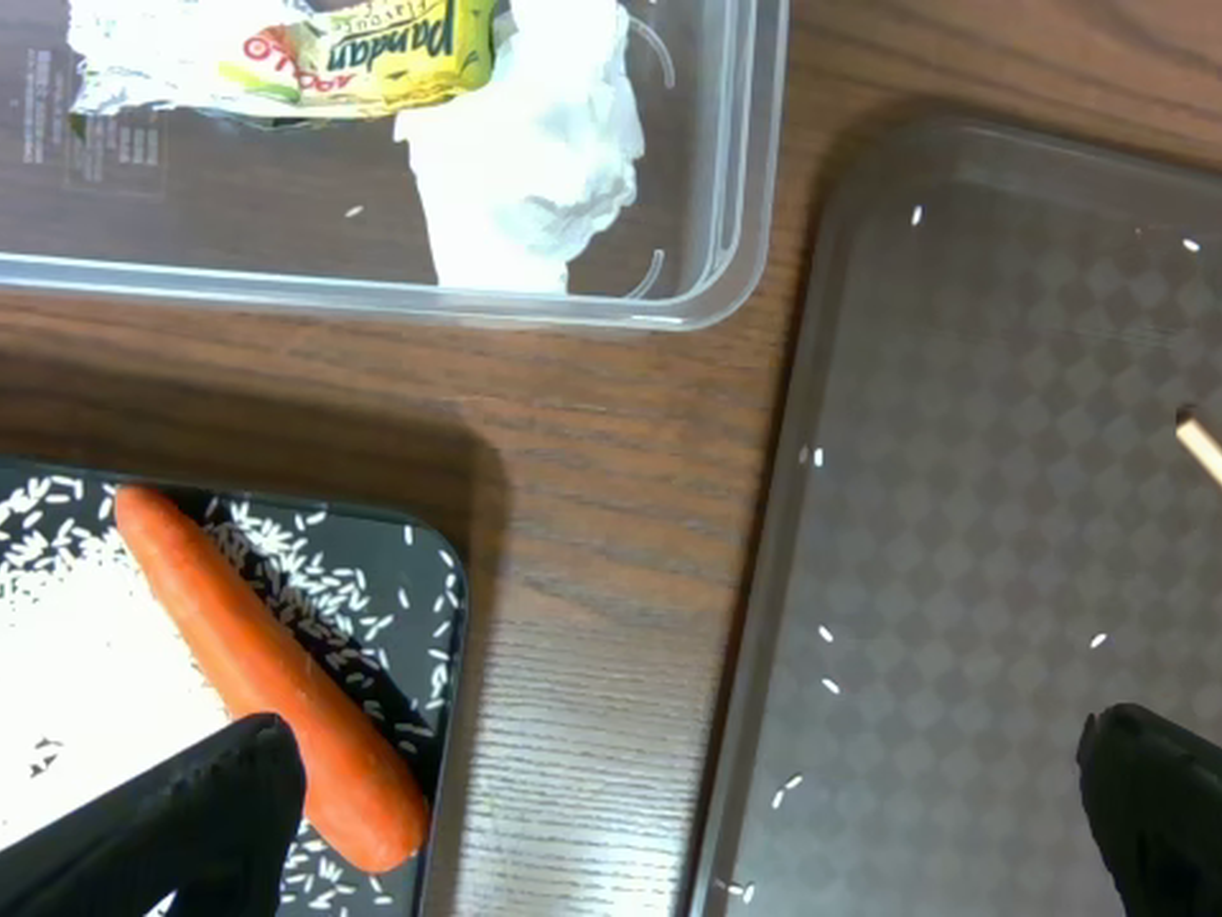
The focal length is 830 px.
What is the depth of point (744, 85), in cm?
27.5
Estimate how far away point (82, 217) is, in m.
0.257
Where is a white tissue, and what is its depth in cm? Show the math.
Position in the image: (525, 151)
Endpoints: (408, 146), (642, 146)
Apparent size = 642 - 408 = 234 px
Real size ≈ 7.1 cm
Depth = focal length · real size / apparent size = 830 · 7.1 / 234 = 25.2 cm
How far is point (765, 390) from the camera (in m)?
0.281
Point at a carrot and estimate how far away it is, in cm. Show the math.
Position in the image: (362, 806)
Endpoints: (117, 492), (408, 856)
Apparent size = √((408 - 117)² + (856 - 492)²) = 466 px
Real size ≈ 14.1 cm
Depth = focal length · real size / apparent size = 830 · 14.1 / 466 = 25.1 cm
